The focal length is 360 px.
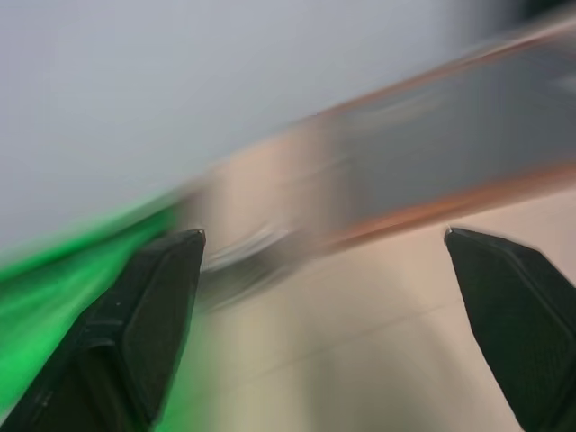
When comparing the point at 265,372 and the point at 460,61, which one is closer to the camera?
the point at 265,372

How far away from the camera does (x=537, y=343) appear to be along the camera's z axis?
64 mm

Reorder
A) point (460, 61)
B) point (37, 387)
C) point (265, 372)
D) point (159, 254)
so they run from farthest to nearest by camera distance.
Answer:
point (460, 61)
point (265, 372)
point (159, 254)
point (37, 387)

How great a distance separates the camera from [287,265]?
30.9cm

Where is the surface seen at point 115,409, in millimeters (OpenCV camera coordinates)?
(-30, 33, 60)

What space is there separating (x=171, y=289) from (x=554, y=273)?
7.7cm

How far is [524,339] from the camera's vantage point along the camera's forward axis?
0.221 ft

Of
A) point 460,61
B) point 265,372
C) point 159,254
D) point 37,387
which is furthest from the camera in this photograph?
point 460,61

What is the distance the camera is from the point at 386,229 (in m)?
0.301

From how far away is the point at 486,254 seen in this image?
0.080 meters

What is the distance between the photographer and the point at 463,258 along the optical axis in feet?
0.302

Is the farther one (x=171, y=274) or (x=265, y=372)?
(x=265, y=372)

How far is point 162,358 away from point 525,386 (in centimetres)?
7.1

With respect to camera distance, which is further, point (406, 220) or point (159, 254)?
point (406, 220)

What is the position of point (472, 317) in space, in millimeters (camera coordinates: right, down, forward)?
(46, 25, 87)

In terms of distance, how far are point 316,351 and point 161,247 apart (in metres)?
0.185

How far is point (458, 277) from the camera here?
0.095m

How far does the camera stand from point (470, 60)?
0.459 metres

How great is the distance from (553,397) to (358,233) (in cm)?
24.8

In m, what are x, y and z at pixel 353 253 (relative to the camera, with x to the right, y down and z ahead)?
(0.054, 0.030, 0.295)

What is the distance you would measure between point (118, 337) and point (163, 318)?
14 mm

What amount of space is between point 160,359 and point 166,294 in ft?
0.041

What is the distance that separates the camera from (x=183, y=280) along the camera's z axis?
0.271 ft
